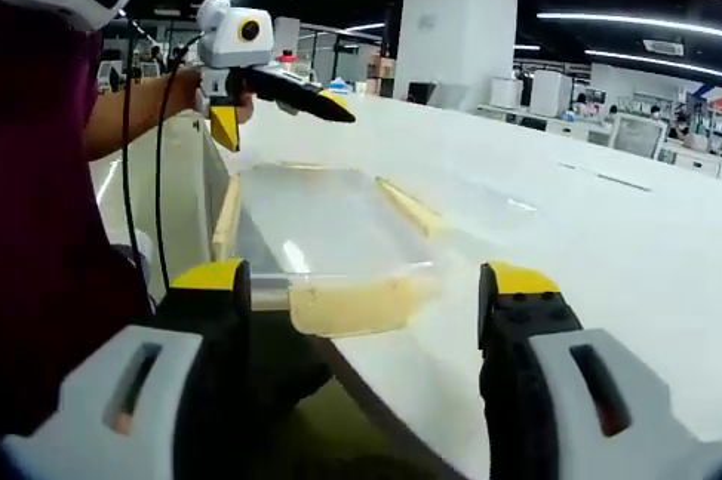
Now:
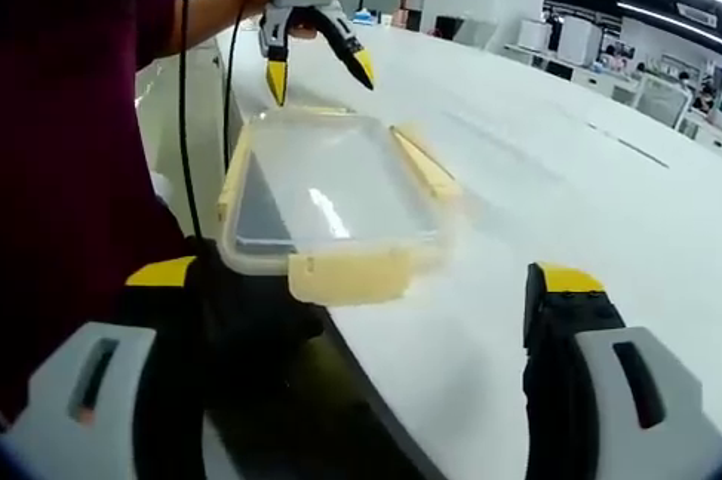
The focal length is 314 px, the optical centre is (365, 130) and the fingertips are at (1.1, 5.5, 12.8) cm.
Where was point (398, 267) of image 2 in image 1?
[397, 295]
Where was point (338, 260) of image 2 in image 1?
[338, 289]
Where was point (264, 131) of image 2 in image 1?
[253, 182]
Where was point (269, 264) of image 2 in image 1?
[269, 298]
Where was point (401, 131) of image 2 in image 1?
[386, 180]
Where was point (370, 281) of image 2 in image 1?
[371, 309]
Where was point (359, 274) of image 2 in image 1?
[360, 303]
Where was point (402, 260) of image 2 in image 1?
[401, 288]
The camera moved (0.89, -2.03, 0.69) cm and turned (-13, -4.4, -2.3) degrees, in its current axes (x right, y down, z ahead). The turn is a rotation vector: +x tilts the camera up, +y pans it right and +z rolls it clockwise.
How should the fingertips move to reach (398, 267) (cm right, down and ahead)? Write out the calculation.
In image 1: (397, 295)
Lens distortion: too large to triangulate
Depth ≈ 14.7 cm
Right of the camera ≈ 1.6 cm
Down from the camera ≈ 6.9 cm
From the fingertips = (right, down, depth) - fingertips = (1.6, 6.9, 14.7) - (1.1, 5.5, 12.8) = (0.5, 1.4, 1.9) cm
Between the fingers? no
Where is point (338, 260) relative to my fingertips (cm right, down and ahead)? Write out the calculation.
In image 1: (338, 289)
Lens distortion: too large to triangulate
Depth ≈ 14.0 cm
Right of the camera ≈ -1.3 cm
Down from the camera ≈ 6.1 cm
From the fingertips = (right, down, depth) - fingertips = (-1.3, 6.1, 14.0) - (1.1, 5.5, 12.8) = (-2.4, 0.6, 1.2) cm
Between the fingers? maybe
